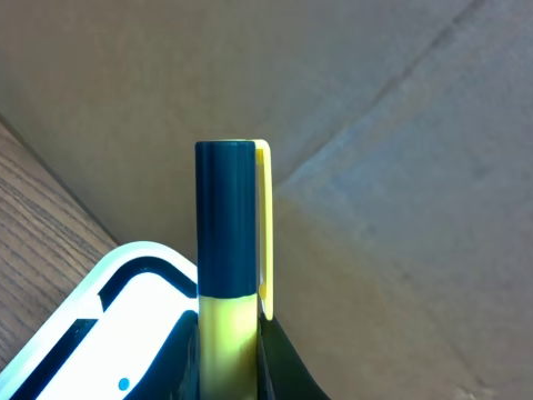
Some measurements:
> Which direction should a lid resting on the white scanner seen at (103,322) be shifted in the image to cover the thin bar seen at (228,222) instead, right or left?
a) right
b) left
a)
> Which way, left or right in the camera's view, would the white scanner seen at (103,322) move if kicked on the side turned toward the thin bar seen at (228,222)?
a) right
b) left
b)
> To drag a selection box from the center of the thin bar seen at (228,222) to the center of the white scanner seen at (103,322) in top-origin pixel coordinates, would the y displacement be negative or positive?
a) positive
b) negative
a)
